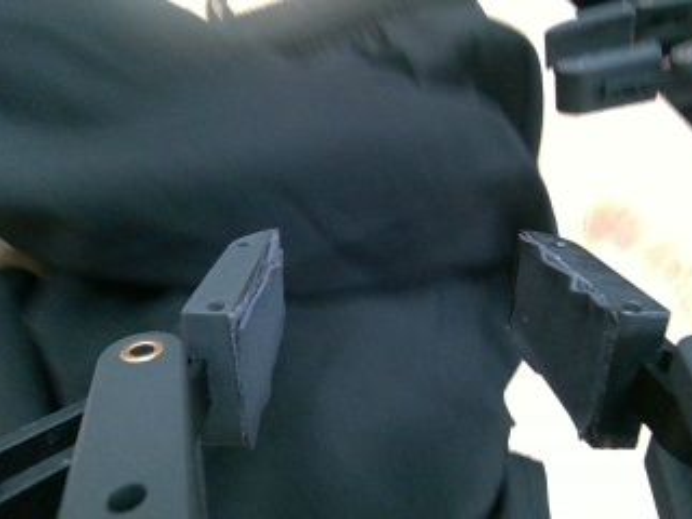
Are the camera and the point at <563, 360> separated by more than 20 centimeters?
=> no
